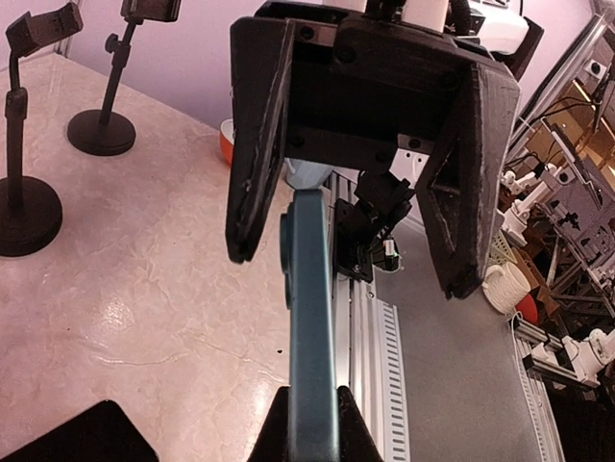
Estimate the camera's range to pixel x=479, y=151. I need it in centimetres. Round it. Approximately 9 cm
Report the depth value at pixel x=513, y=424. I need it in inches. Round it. Approximately 17 in
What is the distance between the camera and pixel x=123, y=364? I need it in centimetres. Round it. Approximately 25 cm
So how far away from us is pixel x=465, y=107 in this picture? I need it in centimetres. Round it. Approximately 10 cm
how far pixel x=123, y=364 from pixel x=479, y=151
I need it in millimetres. Approximately 304 mm
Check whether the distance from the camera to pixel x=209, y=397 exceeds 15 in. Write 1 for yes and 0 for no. 0
